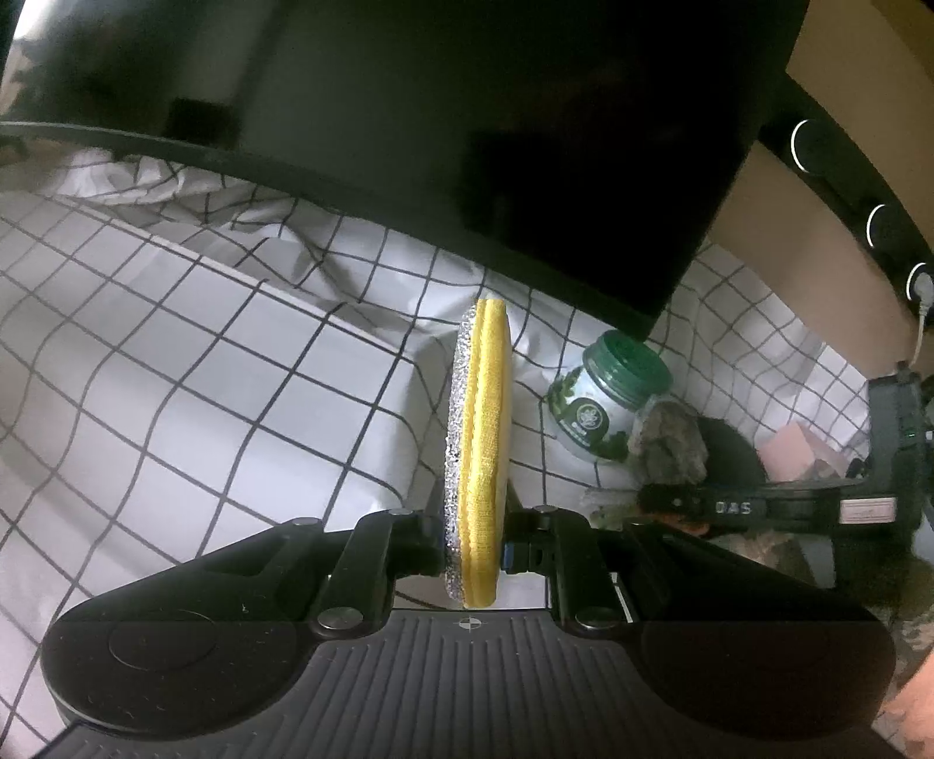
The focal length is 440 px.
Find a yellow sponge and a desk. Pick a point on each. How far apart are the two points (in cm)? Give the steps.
Yellow sponge: at (479, 443), depth ~ 9.6 cm
Desk: at (174, 380), depth ~ 18.4 cm
Gap across the image ~ 15.1 cm
Depth gap = 18.4 - 9.6 = 8.8 cm
Total distance = sqrt(gap across the image**2 + depth gap**2) = sqrt(15.1**2 + 8.8**2) = 17.5 cm
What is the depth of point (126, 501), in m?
0.155
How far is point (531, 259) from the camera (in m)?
0.293
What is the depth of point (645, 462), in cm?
27.7
